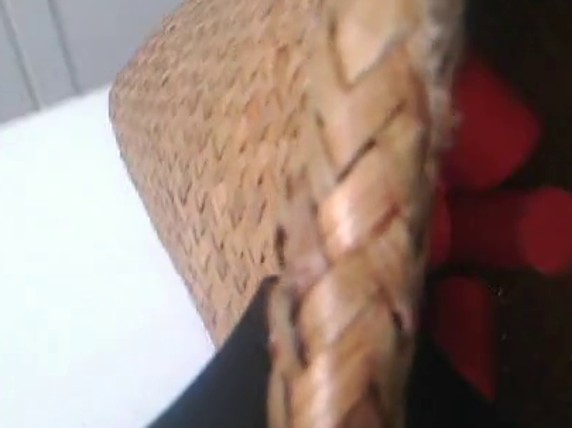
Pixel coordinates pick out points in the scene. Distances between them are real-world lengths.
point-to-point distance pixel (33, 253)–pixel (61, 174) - 0.096m
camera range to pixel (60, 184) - 0.623m
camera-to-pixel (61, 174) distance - 0.633m
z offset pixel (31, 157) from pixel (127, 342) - 0.158m
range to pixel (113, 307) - 0.517m
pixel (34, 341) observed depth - 0.502m
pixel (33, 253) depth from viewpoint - 0.563m
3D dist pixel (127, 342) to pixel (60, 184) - 0.194m
